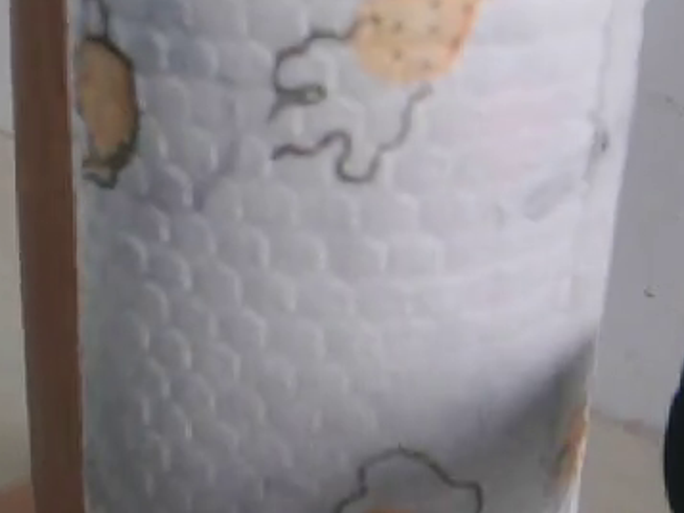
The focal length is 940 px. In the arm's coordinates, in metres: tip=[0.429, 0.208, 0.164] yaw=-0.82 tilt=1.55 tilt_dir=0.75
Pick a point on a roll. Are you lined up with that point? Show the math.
Roll: at (343, 268)
Where the gripper would land if it went straight down: (298, 399)
Offset right in the picture ≈ 0.005 m
Offset up in the picture ≈ -0.008 m, ignoring height (the point only appears above the landing spot because of the viewpoint)
Picture right, in the arm's axes = (cos(yaw), sin(yaw)) = (cos(-0.82), sin(-0.82)) = (0.682, -0.731)
Picture up, in the arm's axes = (-sin(yaw), cos(yaw)) = (0.731, 0.682)
Move = offset right × picture right + offset up × picture up = 0.005 × (0.682, -0.731) + (-0.008) × (0.731, 0.682) = (-0.002, -0.009) m
Target = tip + move = (0.429, 0.208) + (-0.002, -0.009) = (0.427, 0.199) m
Distance to move = √((-0.002)² + (-0.009)²) = 0.009 m
Lined up (within 0.02 m)? 0.009 < 0.02, so yes
